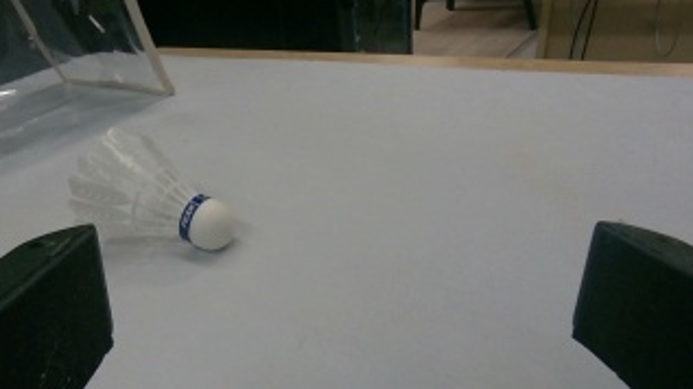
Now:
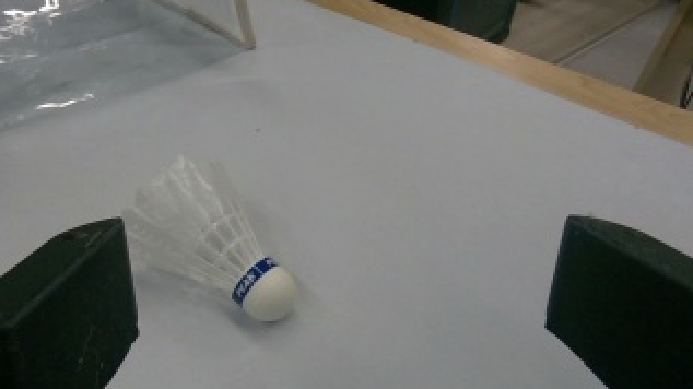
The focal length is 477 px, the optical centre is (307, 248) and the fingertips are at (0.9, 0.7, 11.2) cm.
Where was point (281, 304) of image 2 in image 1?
[222, 227]
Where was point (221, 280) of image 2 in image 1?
[170, 228]
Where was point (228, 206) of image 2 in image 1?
[161, 162]
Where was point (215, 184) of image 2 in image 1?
[147, 149]
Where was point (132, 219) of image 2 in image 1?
[78, 185]
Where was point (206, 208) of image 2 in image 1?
[142, 166]
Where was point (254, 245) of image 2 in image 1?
[190, 187]
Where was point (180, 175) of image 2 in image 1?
[112, 142]
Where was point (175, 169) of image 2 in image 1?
[110, 140]
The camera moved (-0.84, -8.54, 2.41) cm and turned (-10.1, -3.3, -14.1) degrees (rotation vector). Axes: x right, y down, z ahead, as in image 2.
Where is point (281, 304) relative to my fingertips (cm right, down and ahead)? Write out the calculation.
Match in image 1: (222, 227)
Lens distortion: small
With the camera's turn undone = (222, 227) rotated by (10.1, 3.3, 14.1) degrees = (266, 125)
Shift in y = 125 - 304 = -179 px
Pixels from centre = 125 - 248 = -123 px
Depth = (focal length * move down - pixels from centre * move ahead) / shift = (477 * (-8.54) - (-123) * 2.41) / (-179) = (-4073.58 - (-296.43)) / (-179) = -3777.15 / (-179) = 21.1 cm
Right of the camera = (x - centre x) * depth / focal length = (281 - 307) * 21.1 / 477 = -1.2 cm
Down from the camera = (y - centre y) * depth / focal length = (304 - 248) * 21.1 / 477 = 2.5 cm
From the fingertips = (right, down, depth) - fingertips = (-1.2, 2.5, 21.1) - (0.9, 0.7, 11.2) = (-2.1, 1.8, 9.9) cm
Between the fingers? no
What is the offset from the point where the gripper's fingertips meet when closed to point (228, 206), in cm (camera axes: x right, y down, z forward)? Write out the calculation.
Match in image 1: (161, 162)
Lens distortion: small
With the camera's turn undone = (161, 162) rotated by (10.1, 3.3, 14.1) degrees = (220, 42)
Shift in y = 42 - 206 = -164 px
Pixels from centre = 42 - 248 = -206 px
Depth = (focal length * move down - pixels from centre * move ahead) / shift = (477 * (-8.54) - (-206) * 2.41) / (-164) = (-4073.58 - (-496.46)) / (-164) = -3577.12 / (-164) = 21.8 cm
Right of the camera = (x - centre x) * depth / focal length = (228 - 307) * 21.8 / 477 = -3.6 cm
Down from the camera = (y - centre y) * depth / focal length = (206 - 248) * 21.8 / 477 = -1.9 cm
From the fingertips = (right, down, depth) - fingertips = (-3.6, -1.9, 21.8) - (0.9, 0.7, 11.2) = (-4.5, -2.6, 10.6) cm
Between the fingers? no
